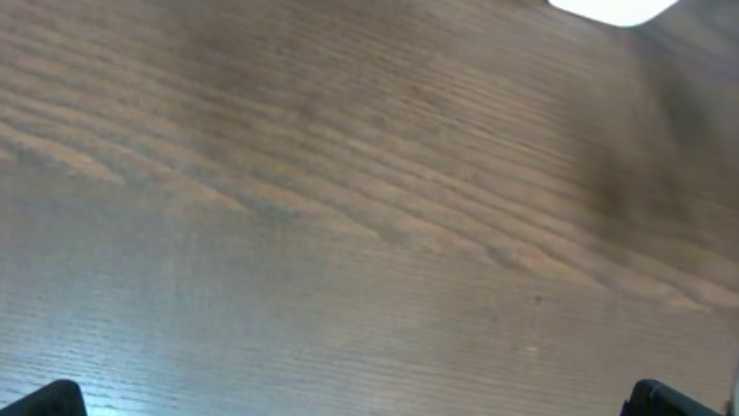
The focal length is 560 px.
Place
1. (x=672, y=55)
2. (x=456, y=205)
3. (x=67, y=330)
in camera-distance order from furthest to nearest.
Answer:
(x=672, y=55)
(x=456, y=205)
(x=67, y=330)

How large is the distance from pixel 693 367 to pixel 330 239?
313 millimetres

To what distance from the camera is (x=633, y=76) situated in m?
0.447

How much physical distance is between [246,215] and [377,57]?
13.9cm

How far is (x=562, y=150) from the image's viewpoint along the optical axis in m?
0.422

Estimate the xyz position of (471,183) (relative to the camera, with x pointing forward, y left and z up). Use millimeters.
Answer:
(396, -71, 17)

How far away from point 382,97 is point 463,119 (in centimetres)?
6.1

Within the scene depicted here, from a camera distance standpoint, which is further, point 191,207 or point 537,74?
point 537,74

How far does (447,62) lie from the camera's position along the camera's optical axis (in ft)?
1.301

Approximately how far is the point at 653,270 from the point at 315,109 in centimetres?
29.1

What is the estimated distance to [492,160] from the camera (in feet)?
1.322

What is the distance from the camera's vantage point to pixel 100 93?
0.324 metres

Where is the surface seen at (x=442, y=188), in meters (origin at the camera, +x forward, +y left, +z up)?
(0.389, -0.050, 0.014)

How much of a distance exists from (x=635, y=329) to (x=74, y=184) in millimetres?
406

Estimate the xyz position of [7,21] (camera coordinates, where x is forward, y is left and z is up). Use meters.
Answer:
(0.312, 0.208, 0.107)

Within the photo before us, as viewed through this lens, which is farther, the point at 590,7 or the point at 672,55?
the point at 672,55

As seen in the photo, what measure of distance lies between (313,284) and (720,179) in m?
0.352

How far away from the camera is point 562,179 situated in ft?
1.378

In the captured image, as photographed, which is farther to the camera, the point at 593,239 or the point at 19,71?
the point at 593,239

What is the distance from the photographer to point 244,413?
0.338 metres

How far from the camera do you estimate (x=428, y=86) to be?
39.1cm

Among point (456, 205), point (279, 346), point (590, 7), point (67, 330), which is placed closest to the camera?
point (67, 330)

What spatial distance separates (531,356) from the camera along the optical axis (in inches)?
15.85
